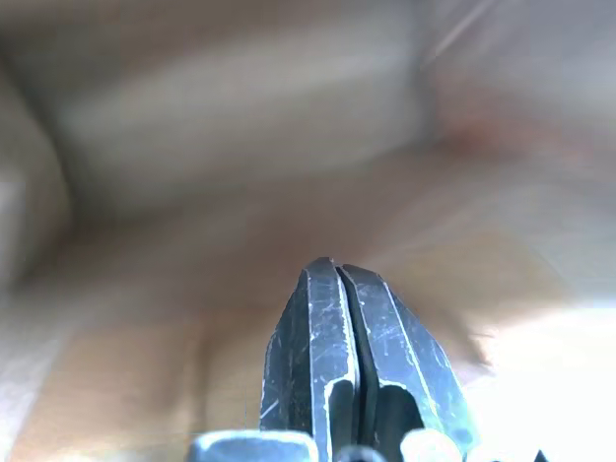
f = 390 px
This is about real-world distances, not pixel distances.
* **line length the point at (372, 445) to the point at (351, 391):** 1 centimeter
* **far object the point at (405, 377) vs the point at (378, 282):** the point at (378, 282)
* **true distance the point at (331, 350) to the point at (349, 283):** 2 centimeters
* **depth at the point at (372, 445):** 6 centimeters
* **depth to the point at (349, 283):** 8 centimeters
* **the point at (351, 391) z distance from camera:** 6 centimeters
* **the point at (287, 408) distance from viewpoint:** 6 centimeters
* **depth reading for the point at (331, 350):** 7 centimeters
